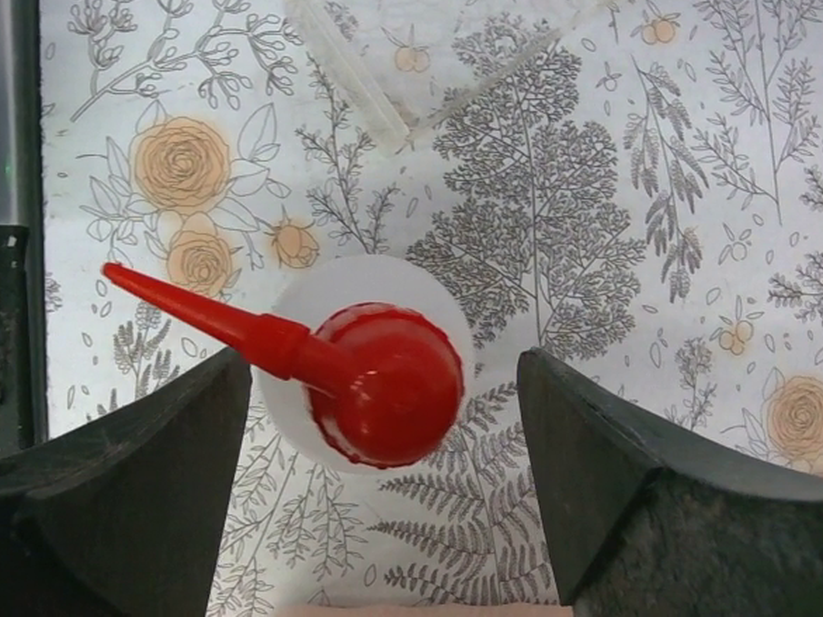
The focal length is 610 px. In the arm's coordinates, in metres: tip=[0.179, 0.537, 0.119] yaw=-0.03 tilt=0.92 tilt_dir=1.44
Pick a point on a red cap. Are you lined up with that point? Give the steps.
Red cap: at (389, 385)
Spot straight below the gripper: (383, 361)
Offset right in the picture ≈ -0.002 m
Offset up in the picture ≈ -0.002 m
Picture right, in the arm's axes = (cos(yaw), sin(yaw)) = (cos(-0.03), sin(-0.03)) = (1.000, -0.030)
Picture up, in the arm's axes = (-sin(yaw), cos(yaw)) = (0.030, 1.000)
Move = offset right × picture right + offset up × picture up = -0.002 × (1.000, -0.030) + (-0.002) × (0.030, 1.000) = (-0.002, -0.002) m
Goal = tip + move = (0.179, 0.537) + (-0.002, -0.002) = (0.177, 0.535) m
Distance to move = √((-0.002)² + (-0.002)²) = 0.003 m
Lined up (within 0.02 m)? 0.003 < 0.02, so yes
